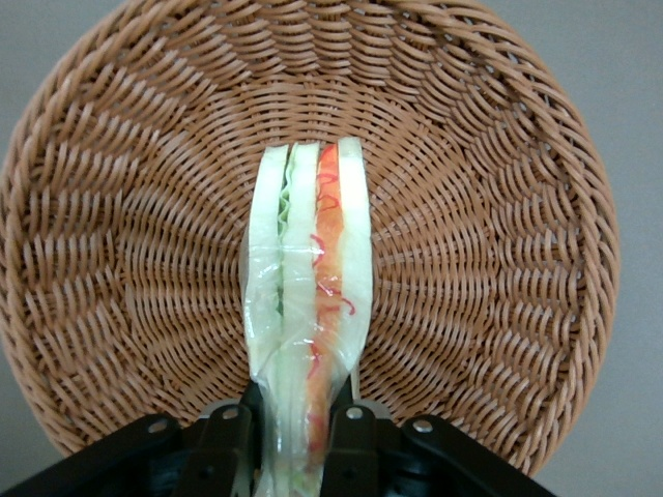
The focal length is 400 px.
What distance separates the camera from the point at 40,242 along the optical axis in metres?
0.199

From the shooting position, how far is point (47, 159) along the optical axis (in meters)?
0.188

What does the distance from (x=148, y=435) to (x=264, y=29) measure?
0.586ft

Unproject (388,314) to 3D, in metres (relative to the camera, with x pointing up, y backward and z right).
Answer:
(-0.034, -0.230, 0.031)

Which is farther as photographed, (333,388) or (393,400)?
(393,400)

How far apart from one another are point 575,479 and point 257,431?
242mm

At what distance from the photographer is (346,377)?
0.142 meters

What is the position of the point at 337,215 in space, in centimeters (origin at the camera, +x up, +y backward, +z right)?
(1.5, -16.0, 0.1)

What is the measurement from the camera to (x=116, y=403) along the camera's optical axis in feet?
0.733

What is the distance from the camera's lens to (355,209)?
0.161 metres

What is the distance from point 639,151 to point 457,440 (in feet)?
0.723

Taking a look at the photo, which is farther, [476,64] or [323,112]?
[323,112]

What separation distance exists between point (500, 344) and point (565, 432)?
5.0 centimetres

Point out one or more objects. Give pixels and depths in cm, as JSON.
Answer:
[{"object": "basket", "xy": [487, 206], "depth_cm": 22.1}, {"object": "sandwich", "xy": [309, 311], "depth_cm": 14.8}]

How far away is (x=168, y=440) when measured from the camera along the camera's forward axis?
0.107 metres

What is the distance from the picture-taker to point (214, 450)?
94mm

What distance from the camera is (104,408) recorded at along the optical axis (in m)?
0.218

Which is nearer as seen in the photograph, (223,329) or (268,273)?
(268,273)
